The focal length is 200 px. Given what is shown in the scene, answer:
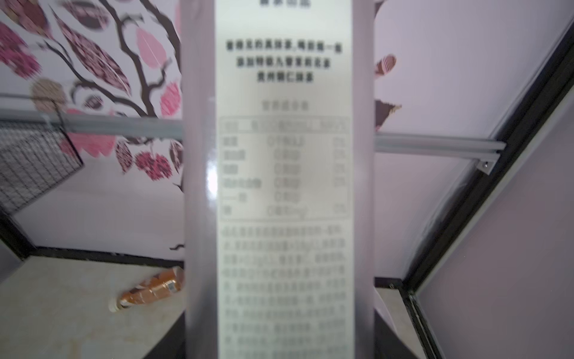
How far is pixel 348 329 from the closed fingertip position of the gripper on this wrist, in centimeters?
4.5

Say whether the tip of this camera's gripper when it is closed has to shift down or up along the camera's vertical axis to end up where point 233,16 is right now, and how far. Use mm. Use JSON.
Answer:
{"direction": "up", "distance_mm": 89}

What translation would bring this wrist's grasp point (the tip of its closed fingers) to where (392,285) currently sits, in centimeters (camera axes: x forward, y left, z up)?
(51.5, -34.8, -27.5)

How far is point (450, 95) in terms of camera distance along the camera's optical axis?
0.355 meters

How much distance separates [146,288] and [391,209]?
646 mm

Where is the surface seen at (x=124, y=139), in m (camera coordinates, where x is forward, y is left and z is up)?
(0.451, 0.346, 0.065)

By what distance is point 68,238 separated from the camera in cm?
62.7

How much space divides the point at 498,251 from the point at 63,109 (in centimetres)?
91.7

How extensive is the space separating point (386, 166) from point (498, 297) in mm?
307

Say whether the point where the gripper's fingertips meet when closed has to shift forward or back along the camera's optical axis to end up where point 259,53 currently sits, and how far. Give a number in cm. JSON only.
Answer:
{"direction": "back", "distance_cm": 4.1}

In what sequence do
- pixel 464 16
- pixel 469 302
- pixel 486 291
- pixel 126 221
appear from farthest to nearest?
pixel 126 221
pixel 469 302
pixel 486 291
pixel 464 16

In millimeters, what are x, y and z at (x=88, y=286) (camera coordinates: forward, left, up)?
(549, 518, -298)

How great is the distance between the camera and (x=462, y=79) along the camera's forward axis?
0.340m

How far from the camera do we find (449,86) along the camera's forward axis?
1.139 ft

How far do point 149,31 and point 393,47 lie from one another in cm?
40.1

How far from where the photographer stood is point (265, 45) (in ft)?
0.176

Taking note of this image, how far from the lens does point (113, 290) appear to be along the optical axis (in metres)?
0.545

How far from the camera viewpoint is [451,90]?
35.1cm

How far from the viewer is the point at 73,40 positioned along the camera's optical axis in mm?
348

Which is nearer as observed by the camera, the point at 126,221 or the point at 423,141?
the point at 423,141

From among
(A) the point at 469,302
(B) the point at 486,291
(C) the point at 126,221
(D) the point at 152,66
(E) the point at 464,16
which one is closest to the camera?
(E) the point at 464,16

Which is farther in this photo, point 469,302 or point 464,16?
point 469,302

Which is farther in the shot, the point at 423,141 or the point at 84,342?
the point at 84,342

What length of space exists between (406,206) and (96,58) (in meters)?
0.721

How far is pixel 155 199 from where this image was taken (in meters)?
0.541

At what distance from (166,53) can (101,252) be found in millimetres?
638

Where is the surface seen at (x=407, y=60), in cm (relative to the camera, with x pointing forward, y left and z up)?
(33.2, -21.3, 17.0)
